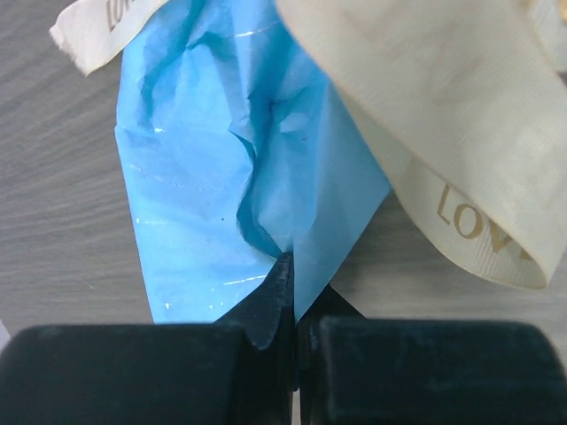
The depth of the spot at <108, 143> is 18.2 centimeters.
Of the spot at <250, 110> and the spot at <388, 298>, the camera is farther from the spot at <388, 298>.
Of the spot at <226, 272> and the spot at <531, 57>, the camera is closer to the spot at <531, 57>.
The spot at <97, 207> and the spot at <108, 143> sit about 4.1 centimeters from each other.
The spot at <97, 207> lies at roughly 20.5 centimeters from the camera.
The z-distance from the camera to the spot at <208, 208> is 14.3 centimeters.
